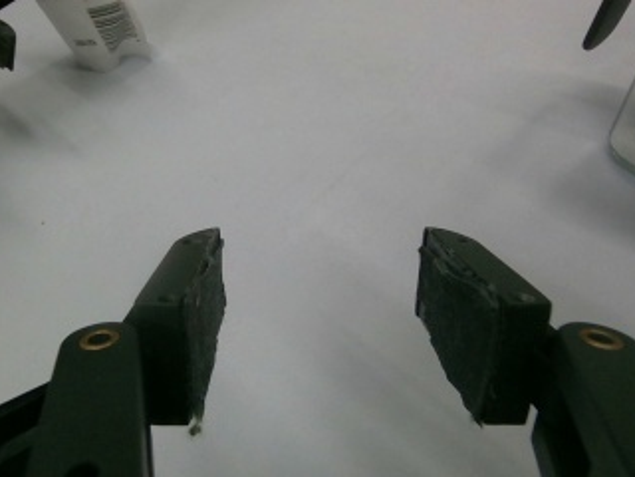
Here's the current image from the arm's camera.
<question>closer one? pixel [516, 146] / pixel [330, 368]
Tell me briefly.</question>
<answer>Looking at pixel [516, 146] and pixel [330, 368], what sits nearer the lens is pixel [330, 368].</answer>
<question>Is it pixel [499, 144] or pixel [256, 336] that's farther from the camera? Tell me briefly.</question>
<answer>Of pixel [499, 144] and pixel [256, 336], the one sitting further away is pixel [499, 144].</answer>
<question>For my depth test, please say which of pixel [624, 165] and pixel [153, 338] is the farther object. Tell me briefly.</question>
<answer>Of the pair pixel [624, 165] and pixel [153, 338], the one farther out is pixel [624, 165].</answer>
